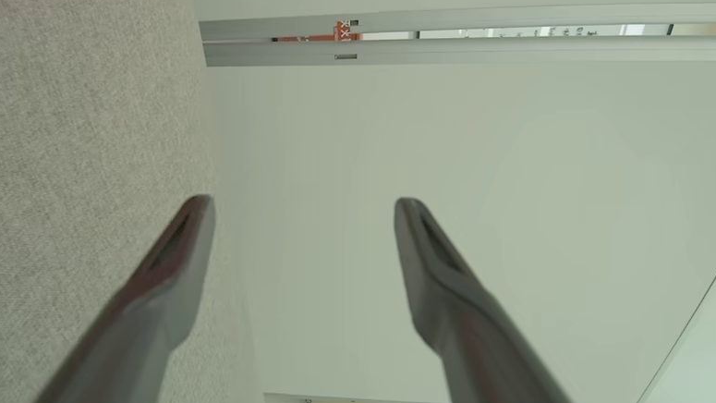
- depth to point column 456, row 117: 0.775 metres.
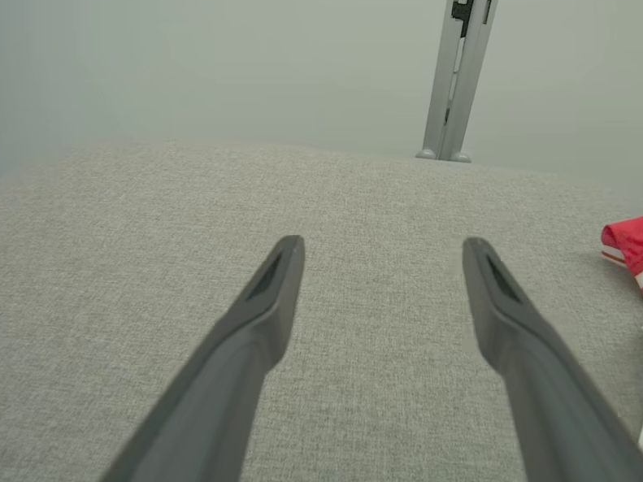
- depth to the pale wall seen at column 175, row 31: 0.669 metres.
